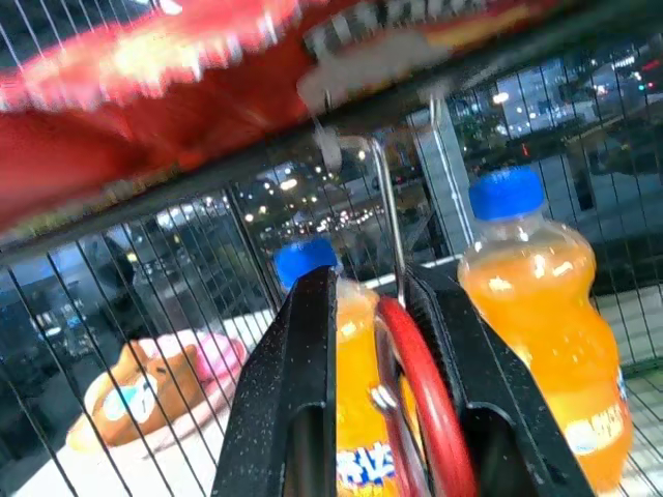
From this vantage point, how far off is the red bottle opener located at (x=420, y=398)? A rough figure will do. 6 cm.
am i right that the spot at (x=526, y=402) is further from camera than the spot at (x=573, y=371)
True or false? False.
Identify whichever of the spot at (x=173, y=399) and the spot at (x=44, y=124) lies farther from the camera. The spot at (x=173, y=399).
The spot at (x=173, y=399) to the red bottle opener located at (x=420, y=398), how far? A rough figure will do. 39 cm.
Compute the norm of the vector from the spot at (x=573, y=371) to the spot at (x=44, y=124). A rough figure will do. 19 cm.
